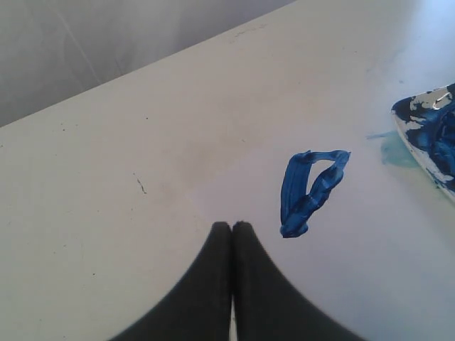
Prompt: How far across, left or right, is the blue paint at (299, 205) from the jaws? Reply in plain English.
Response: Looks like 0.080 m right.

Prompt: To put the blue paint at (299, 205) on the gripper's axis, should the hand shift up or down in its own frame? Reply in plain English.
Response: Move the gripper down.

